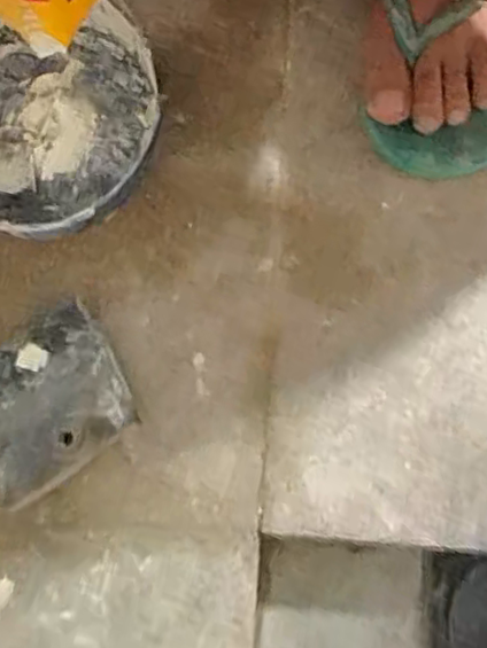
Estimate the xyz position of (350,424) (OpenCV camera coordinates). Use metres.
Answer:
(0.057, 0.049, 0.405)

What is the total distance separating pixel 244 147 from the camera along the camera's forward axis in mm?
429

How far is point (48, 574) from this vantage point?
401 millimetres

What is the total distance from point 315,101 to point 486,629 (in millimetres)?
332

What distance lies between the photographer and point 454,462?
15.91 inches

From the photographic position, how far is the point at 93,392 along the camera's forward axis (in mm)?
395

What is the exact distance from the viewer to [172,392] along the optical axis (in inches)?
16.13

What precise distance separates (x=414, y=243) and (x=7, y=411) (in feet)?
0.775

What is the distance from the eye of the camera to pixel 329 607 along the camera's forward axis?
48.6 centimetres

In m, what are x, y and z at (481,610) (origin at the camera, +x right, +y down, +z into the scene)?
(0.144, 0.166, 0.488)

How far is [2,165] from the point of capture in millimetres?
412

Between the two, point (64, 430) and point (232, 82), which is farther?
point (232, 82)

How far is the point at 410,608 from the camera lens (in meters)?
0.486

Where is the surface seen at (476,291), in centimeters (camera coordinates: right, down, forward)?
(12.9, -2.0, 41.2)

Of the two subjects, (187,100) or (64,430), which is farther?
(187,100)

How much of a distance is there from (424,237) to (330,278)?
2.32 inches

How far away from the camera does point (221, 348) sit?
1.354ft

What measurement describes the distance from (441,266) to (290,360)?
0.100m

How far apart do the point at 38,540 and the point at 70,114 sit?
0.231m

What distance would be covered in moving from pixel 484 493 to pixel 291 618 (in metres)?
0.154
